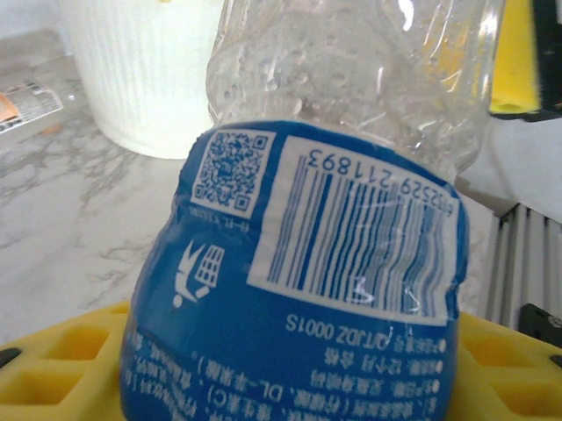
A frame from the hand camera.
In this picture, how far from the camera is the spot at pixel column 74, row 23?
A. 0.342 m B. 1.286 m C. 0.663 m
A
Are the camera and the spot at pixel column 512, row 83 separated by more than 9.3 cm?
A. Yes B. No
A
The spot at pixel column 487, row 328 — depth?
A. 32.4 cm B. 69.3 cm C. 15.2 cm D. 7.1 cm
D
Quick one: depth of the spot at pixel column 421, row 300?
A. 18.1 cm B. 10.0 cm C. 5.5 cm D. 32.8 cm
C
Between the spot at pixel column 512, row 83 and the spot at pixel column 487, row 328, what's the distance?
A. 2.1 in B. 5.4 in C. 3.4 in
B
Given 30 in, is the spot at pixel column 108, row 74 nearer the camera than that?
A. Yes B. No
A
